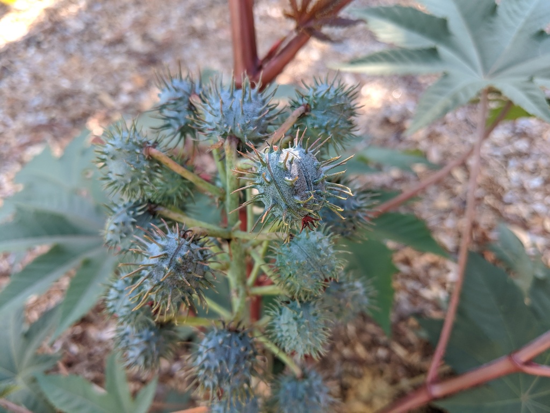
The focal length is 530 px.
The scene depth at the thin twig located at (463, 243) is 210 mm.
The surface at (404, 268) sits 333 mm from the camera.
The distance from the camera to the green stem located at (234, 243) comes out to 156 mm.
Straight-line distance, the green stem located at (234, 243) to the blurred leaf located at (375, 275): 103 mm.
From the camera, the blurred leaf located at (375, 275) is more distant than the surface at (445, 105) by 53 mm.
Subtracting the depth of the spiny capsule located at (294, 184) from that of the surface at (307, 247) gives 22 mm.
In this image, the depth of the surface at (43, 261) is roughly 224 mm.
